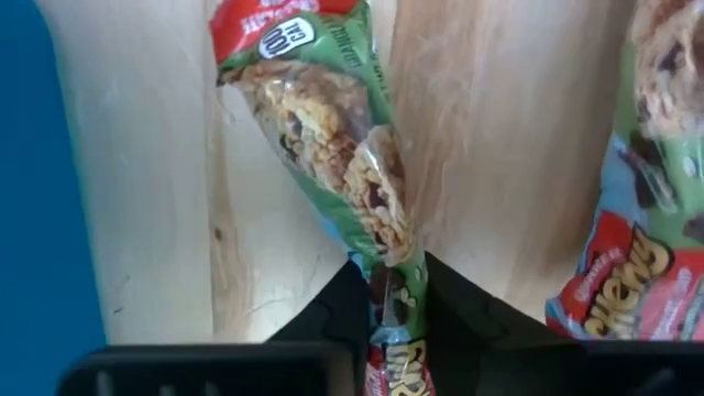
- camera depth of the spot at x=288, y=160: 0.073 m
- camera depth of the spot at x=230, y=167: 0.101 m
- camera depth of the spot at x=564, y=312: 0.096 m
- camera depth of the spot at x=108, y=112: 0.095 m
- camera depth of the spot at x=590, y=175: 0.104 m
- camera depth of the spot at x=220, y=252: 0.111 m
